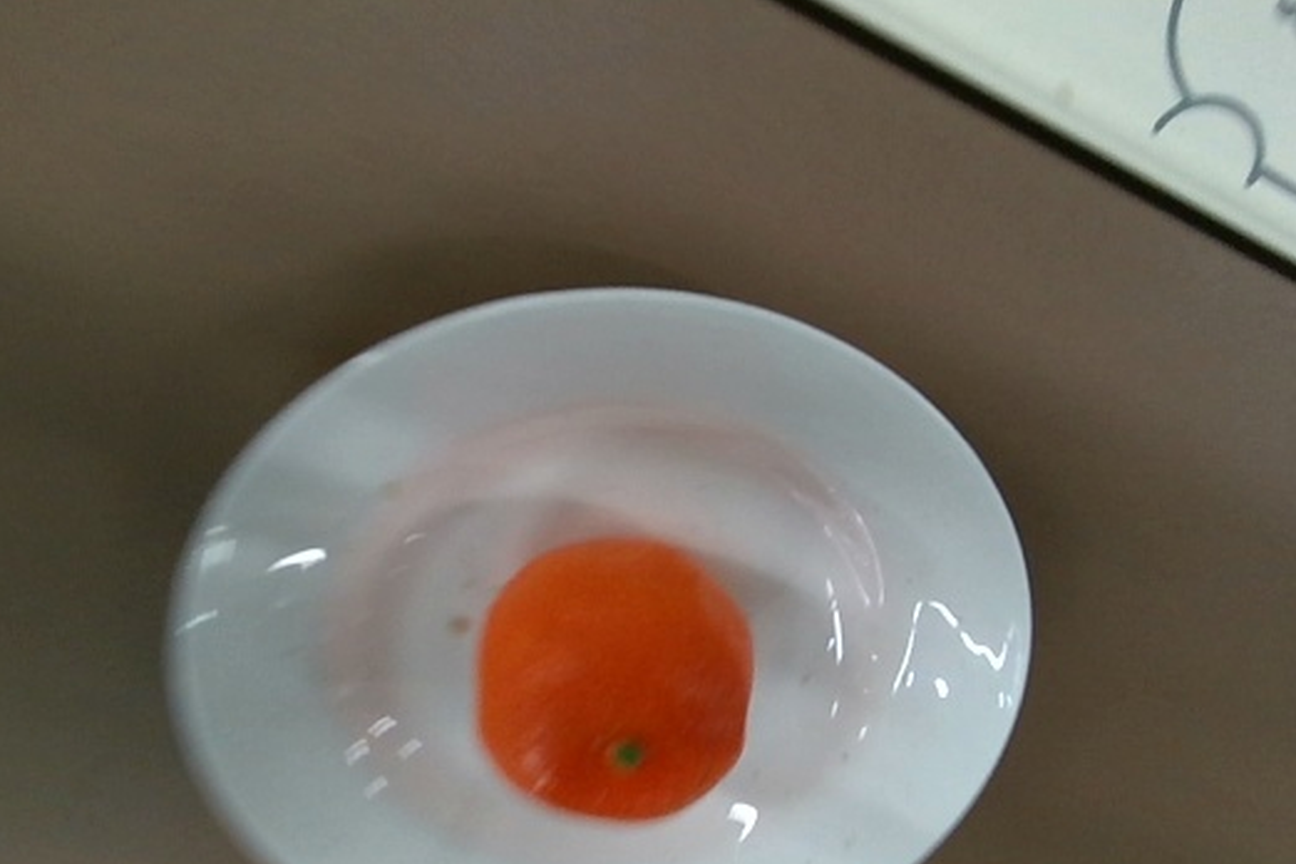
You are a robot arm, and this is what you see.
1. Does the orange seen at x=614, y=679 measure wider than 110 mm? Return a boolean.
False
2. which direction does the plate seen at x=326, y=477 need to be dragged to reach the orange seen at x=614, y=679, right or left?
Right
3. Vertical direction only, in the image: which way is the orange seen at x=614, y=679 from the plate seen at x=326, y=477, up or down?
Down
